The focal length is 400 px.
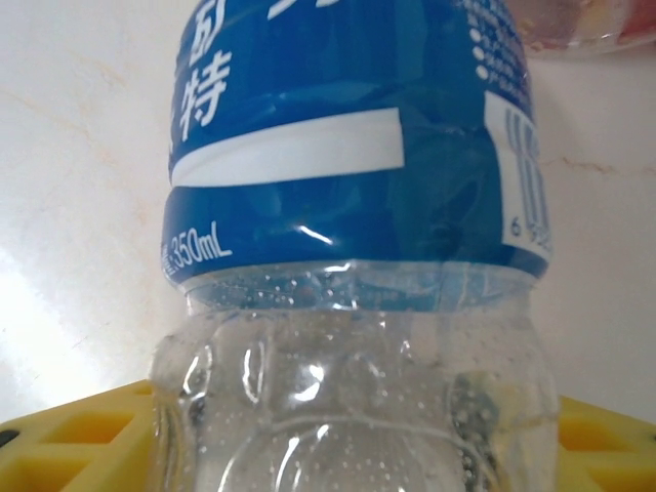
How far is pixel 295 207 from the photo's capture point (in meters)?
0.06

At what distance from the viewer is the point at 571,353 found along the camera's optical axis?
121 mm

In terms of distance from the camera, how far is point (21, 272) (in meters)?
0.11

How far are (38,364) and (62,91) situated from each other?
2.91 inches

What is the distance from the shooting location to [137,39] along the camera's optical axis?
11.1 cm

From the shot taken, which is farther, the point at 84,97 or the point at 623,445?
the point at 84,97

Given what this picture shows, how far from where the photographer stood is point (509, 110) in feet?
0.23

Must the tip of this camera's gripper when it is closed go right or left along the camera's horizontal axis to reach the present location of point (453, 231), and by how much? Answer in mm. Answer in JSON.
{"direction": "right", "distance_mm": 18}

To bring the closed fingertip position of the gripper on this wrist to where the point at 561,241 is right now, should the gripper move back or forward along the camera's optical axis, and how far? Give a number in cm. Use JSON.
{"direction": "forward", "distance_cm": 2.7}

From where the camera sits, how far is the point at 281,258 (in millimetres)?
61

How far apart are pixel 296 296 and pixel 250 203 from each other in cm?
1.6

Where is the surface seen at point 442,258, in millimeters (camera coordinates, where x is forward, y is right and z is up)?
(61, 17, -2)

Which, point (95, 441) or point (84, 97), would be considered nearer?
point (95, 441)

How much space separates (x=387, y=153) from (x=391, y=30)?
0.02m

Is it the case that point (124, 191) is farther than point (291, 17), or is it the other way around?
point (124, 191)

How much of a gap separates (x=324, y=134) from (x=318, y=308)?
0.03m

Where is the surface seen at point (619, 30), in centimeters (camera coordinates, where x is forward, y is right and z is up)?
(11.0, 8.1, 6.0)

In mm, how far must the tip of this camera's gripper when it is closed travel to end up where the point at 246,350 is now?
39

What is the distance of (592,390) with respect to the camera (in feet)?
0.40

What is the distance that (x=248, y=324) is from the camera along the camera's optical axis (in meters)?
0.06

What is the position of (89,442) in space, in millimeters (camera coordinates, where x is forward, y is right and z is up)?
(72, -43, -35)

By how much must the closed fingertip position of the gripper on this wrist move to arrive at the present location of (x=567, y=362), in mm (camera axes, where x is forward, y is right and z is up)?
(27, 71, -2)

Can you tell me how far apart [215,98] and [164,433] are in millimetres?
57

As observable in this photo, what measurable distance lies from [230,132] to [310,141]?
1.5 centimetres

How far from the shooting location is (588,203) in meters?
0.12
